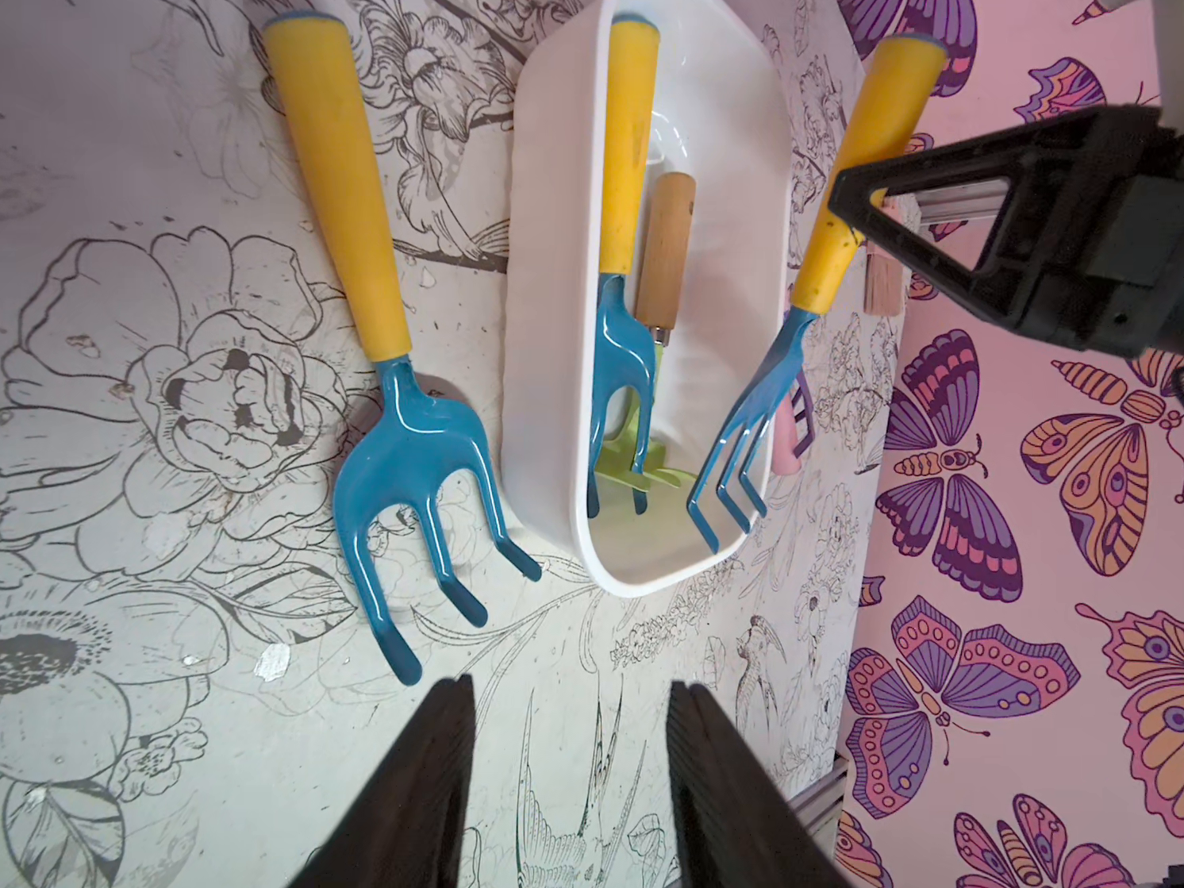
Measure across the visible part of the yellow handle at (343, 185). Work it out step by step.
Physical size ≈ 2.3 cm
Opposite edges: (310, 194), (379, 177)
Size in the image = √((379 − 310)² + (194 − 177)²) = 71 px
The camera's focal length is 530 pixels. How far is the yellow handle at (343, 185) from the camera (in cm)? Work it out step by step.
Distance from the camera = focal length × physical size ÷ size in the image = 530 × 2.3 ÷ 71 = 17.2 cm
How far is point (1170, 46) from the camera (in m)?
0.153
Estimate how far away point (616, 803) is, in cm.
34.4
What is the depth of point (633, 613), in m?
0.338
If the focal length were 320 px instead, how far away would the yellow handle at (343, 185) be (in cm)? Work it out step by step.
Distance from the camera = focal length × physical size ÷ size in the image = 320 × 2.3 ÷ 71 = 10.4 cm
